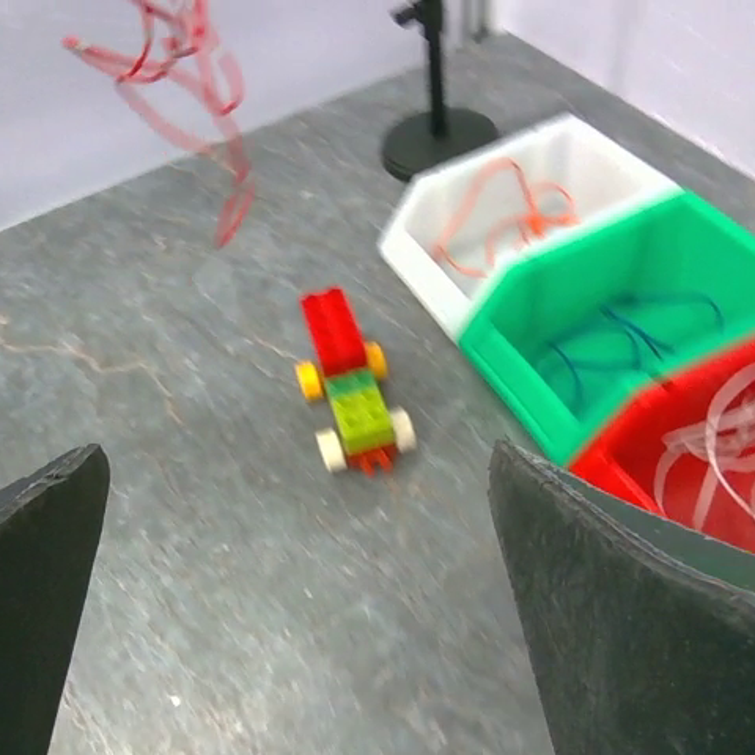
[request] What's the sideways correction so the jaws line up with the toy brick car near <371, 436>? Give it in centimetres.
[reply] right 4.6 centimetres
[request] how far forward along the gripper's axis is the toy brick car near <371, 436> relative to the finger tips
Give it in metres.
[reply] approximately 0.163 metres
